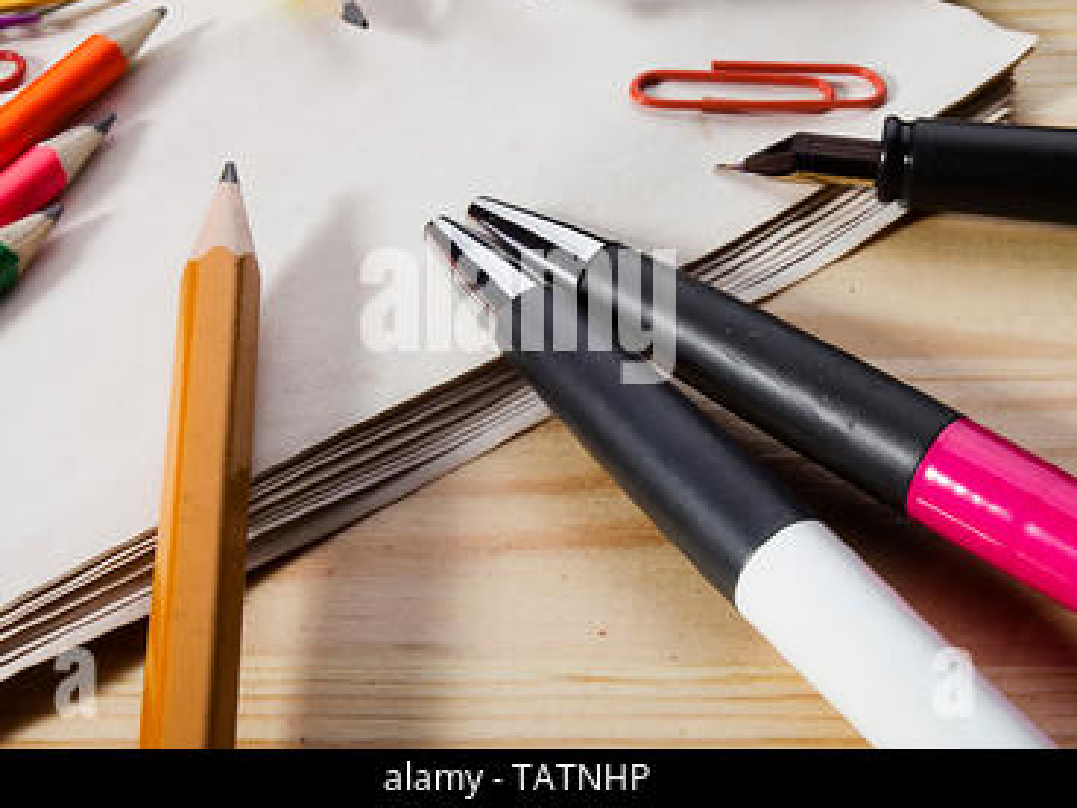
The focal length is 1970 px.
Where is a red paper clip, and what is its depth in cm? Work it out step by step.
Location: (762, 77)
Edge pixels: (630, 89), (888, 89)
Size in the image = 888 - 630 = 258 px
Actual size ~ 2.8 cm
Depth = focal length * actual size / size in the image = 1970 * 2.8 / 258 = 21.4 cm
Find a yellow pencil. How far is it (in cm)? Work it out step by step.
Location: (203, 493)
Edge pixels: (185, 745), (232, 165)
Size in the image = sqrt((232 - 185)**2 + (745 - 165)**2) = 582 px
Actual size ~ 5.2 cm
Depth = focal length * actual size / size in the image = 1970 * 5.2 / 582 = 17.6 cm
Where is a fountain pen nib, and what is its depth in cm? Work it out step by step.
Location: (815, 156)
Edge pixels: (718, 165), (879, 156)
Size in the image = sqrt((879 - 718)**2 + (165 - 156)**2) = 161 px
Actual size ~ 1.7 cm
Depth = focal length * actual size / size in the image = 1970 * 1.7 / 161 = 20.8 cm
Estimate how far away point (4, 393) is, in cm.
19.7
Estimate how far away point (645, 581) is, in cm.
18.3
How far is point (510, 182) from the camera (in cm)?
21.1
